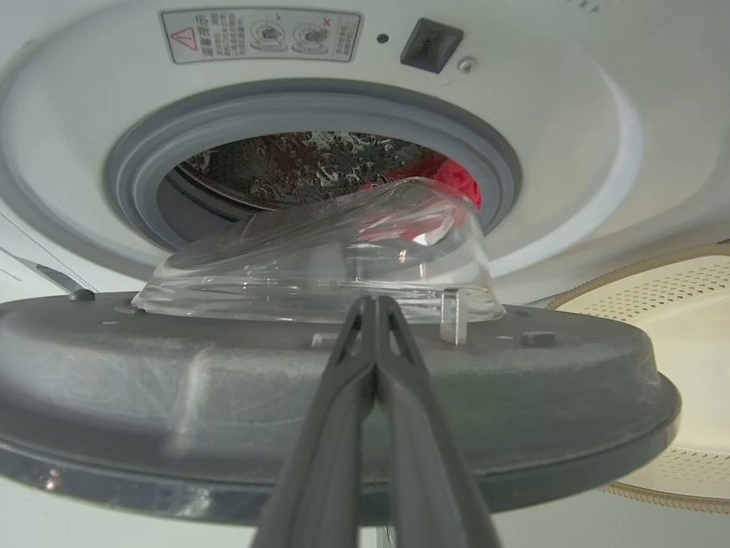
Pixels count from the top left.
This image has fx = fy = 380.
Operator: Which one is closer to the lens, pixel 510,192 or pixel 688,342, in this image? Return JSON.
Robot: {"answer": "pixel 510,192"}
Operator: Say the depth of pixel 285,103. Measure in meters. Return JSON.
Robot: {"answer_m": 0.189}
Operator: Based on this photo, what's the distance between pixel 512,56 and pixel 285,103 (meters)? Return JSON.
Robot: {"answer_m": 0.105}
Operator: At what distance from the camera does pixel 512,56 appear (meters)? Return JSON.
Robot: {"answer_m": 0.159}
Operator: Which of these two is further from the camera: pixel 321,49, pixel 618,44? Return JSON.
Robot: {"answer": "pixel 321,49"}
